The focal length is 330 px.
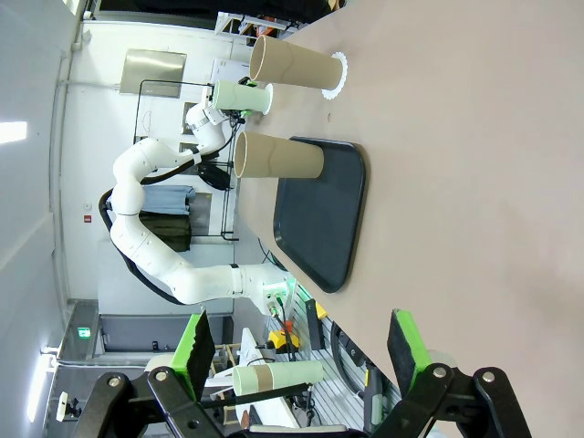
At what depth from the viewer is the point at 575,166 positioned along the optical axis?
20.9 cm

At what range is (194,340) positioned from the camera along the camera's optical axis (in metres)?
0.117

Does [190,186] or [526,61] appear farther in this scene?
[190,186]

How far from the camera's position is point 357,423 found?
725mm

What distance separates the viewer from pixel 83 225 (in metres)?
3.805

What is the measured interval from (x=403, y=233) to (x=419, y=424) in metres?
0.374

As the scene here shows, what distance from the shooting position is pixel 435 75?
360 mm

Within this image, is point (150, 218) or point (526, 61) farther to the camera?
point (150, 218)

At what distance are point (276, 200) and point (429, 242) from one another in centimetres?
48.5

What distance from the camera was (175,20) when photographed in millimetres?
3508

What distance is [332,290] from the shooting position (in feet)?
1.845

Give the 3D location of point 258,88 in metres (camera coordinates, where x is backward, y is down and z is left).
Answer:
(-0.925, -0.425, 0.104)

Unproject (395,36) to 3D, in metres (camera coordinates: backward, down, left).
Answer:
(-0.423, -0.292, -0.154)

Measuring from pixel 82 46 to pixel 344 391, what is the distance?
4.594 meters

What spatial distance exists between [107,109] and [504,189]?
4401 millimetres

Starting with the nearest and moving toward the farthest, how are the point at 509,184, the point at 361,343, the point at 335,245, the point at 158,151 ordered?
the point at 509,184, the point at 361,343, the point at 335,245, the point at 158,151

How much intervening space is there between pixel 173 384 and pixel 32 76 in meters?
3.678

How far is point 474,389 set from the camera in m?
0.086

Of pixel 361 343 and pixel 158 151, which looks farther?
pixel 158 151

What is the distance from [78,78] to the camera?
3.250 meters

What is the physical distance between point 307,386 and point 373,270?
18.85 inches

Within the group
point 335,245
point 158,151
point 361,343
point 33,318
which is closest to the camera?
point 361,343

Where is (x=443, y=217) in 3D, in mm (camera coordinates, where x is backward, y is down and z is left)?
(-362, -15, -176)
